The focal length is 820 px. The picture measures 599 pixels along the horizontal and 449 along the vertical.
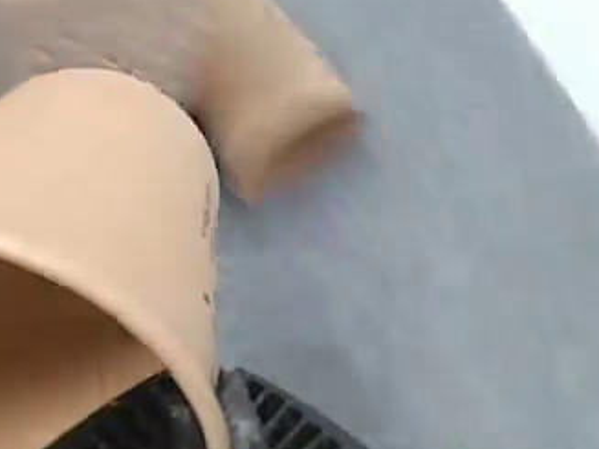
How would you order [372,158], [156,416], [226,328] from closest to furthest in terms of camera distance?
[156,416] < [226,328] < [372,158]

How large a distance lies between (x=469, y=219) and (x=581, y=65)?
0.127 metres

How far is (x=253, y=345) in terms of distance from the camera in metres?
0.378

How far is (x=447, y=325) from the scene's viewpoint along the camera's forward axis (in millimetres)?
414

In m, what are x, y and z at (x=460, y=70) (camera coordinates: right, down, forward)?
(0.092, -0.087, 0.477)

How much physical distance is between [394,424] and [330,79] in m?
0.173

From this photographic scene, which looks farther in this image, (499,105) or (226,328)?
(499,105)

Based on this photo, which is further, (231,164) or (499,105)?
(499,105)

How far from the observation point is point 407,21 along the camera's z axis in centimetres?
47.9

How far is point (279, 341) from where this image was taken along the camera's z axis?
0.383 meters

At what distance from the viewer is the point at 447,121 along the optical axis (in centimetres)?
46.1

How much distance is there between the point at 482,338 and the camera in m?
0.417

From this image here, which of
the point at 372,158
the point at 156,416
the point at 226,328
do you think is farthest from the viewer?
the point at 372,158

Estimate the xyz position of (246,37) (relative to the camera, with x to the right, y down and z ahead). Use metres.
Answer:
(-0.027, -0.093, 0.416)

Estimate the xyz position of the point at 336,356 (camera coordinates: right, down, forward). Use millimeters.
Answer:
(17, 63, 389)

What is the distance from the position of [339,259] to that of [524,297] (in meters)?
0.104

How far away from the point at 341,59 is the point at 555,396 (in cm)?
21.0

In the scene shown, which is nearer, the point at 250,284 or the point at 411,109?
the point at 250,284

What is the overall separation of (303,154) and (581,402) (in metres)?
0.190

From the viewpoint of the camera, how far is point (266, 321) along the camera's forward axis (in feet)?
1.262

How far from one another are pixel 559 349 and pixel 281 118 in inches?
7.35

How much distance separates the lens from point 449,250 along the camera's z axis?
1.409 feet

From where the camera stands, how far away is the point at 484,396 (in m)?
0.407
